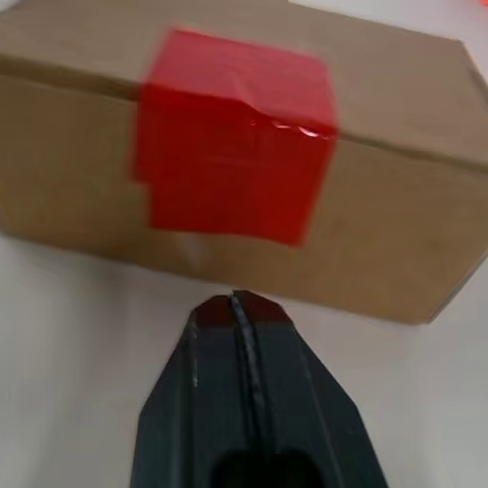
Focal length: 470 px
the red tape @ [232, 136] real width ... 5 centimeters
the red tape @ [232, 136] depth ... 11 centimeters
